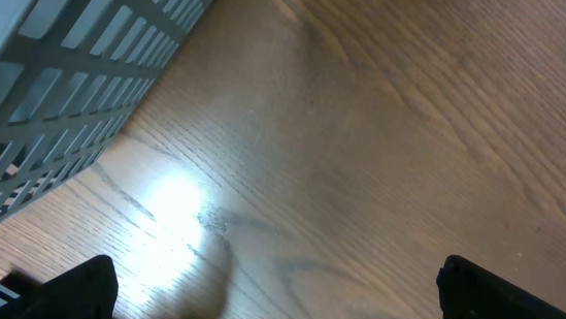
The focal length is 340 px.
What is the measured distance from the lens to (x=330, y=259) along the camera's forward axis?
374mm

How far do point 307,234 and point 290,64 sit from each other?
0.181 m

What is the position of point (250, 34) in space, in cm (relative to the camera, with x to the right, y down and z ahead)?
(-3.3, -12.4, 33.1)

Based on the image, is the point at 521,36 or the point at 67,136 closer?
the point at 67,136

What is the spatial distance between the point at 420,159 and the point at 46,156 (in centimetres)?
33.2

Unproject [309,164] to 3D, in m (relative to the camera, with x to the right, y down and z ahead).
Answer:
(0.028, 0.005, 0.356)

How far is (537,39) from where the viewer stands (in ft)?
1.147

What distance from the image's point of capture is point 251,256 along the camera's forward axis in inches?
14.45

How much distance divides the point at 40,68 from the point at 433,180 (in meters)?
0.358

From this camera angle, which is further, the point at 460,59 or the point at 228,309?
the point at 228,309

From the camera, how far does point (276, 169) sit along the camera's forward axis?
35.4 cm

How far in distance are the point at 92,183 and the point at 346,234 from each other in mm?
277

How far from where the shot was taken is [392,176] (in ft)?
1.192

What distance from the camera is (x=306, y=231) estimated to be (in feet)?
1.203

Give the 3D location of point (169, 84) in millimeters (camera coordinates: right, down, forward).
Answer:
(-114, -76, 334)

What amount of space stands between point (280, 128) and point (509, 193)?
0.868 feet

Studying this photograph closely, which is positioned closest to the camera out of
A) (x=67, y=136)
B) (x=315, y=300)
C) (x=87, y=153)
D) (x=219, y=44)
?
(x=67, y=136)

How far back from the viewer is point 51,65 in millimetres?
124

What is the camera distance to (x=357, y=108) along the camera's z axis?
35.0 centimetres

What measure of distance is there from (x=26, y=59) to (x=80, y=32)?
0.027 meters

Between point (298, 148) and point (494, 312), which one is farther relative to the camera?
point (298, 148)

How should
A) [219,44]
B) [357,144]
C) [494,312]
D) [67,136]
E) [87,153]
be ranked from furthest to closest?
[357,144] > [219,44] > [87,153] > [67,136] > [494,312]

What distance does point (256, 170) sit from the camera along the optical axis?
353 millimetres
